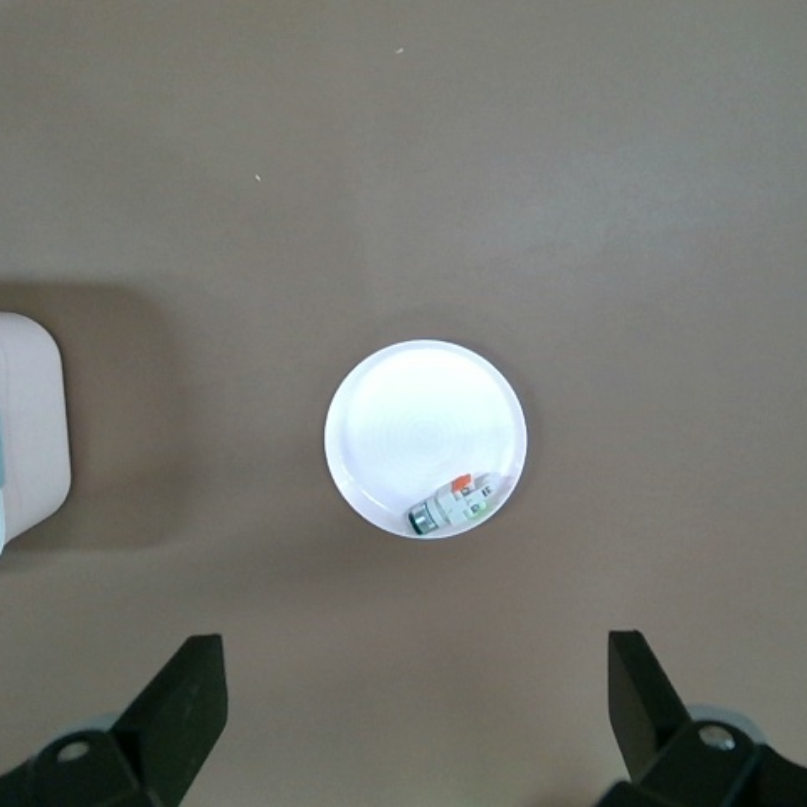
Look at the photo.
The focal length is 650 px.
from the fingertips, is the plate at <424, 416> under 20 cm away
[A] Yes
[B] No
B
